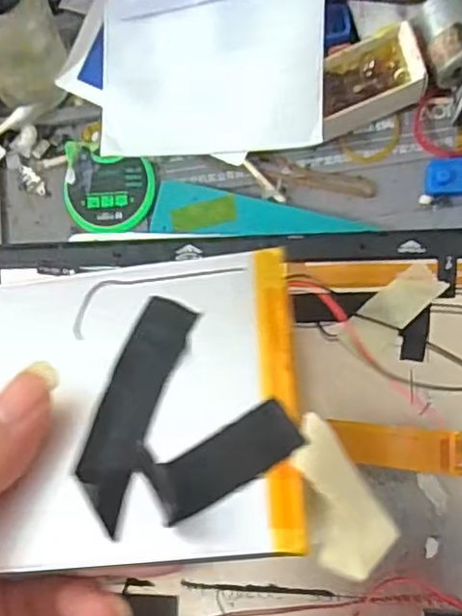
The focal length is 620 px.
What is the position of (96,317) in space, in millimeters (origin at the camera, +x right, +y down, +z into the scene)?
(-42, 4, 197)

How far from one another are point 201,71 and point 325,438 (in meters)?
0.157

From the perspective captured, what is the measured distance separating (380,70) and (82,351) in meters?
0.152

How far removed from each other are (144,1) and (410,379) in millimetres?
172

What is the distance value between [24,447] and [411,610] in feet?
0.455

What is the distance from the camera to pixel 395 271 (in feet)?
0.734

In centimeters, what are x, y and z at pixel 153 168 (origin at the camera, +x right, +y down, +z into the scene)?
(-3.1, -5.2, 26.9)

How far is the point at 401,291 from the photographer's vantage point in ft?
0.724

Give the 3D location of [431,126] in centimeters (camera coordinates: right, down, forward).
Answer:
(7.7, -6.6, 25.8)

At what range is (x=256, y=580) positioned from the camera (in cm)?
20.7

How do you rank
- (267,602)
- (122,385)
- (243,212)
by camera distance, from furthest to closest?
(243,212) → (267,602) → (122,385)

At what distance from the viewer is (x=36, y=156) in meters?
0.277

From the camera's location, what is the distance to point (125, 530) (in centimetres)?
15.7

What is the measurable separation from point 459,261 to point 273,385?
3.61 inches

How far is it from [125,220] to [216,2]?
0.085m

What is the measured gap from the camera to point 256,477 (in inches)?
6.27

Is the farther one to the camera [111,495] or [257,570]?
[257,570]

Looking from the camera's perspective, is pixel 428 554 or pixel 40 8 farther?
pixel 40 8

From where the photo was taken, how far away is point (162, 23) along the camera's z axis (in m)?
0.263

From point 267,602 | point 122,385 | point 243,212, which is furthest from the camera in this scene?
point 243,212

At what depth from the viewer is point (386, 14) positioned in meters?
0.256

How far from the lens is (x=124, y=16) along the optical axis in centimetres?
26.5

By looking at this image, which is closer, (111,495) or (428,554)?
(111,495)
